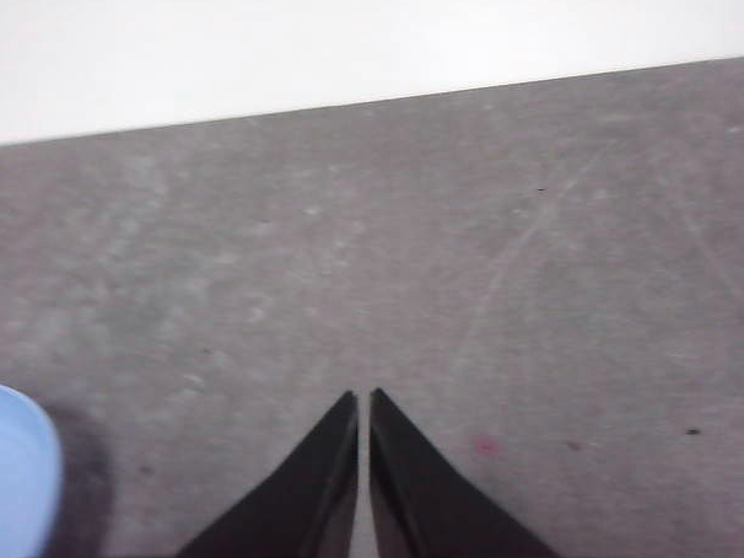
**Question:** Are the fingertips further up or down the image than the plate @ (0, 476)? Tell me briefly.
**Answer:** In the image, the fingertips appear further up.

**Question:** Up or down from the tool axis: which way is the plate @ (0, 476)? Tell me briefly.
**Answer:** Move down.

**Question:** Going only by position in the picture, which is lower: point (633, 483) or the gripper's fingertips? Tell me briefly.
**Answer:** In the picture, point (633, 483) appears lower than the gripper's fingertips.

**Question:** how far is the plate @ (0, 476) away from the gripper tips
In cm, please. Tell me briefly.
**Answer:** 23.3 centimetres away.

